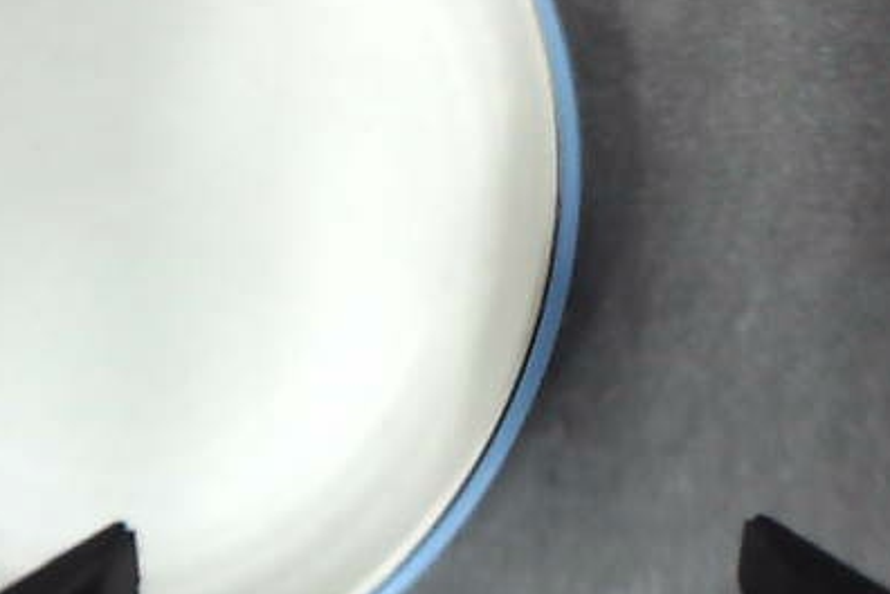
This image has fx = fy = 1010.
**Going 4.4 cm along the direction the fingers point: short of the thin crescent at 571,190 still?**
Yes

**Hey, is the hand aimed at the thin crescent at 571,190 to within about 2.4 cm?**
No

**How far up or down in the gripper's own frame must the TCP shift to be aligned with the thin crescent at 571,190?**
Up 2.6 cm

